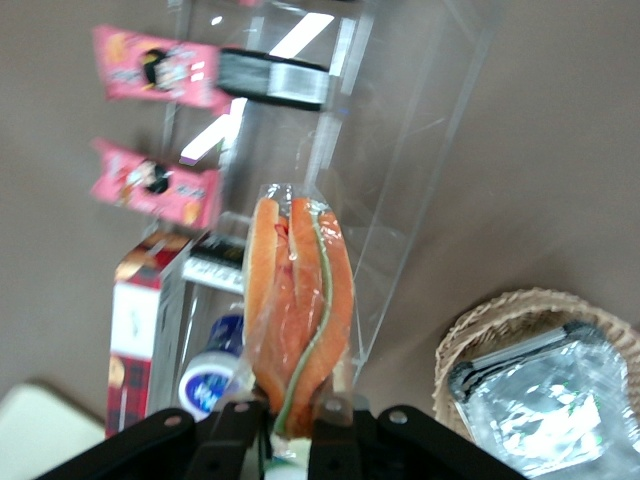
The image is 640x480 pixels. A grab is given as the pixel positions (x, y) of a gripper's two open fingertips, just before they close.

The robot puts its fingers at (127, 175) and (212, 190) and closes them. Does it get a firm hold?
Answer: No

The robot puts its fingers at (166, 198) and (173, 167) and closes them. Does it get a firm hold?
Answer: No

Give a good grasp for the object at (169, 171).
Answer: [[161, 219], [171, 140]]

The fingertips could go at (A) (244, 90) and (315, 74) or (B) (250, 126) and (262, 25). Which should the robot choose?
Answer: B

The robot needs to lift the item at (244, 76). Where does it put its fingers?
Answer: [[274, 120], [285, 42]]

